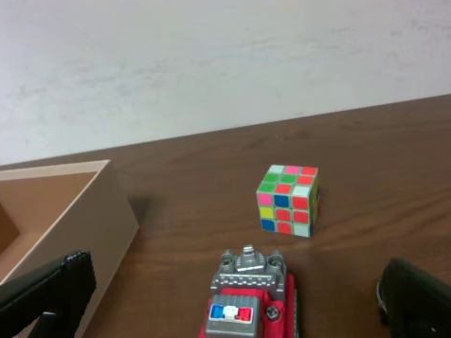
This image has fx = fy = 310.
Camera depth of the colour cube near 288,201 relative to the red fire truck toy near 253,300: farther.
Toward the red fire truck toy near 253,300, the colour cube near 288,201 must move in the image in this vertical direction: down.
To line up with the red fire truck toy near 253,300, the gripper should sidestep right.
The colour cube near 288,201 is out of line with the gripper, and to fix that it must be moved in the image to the left.
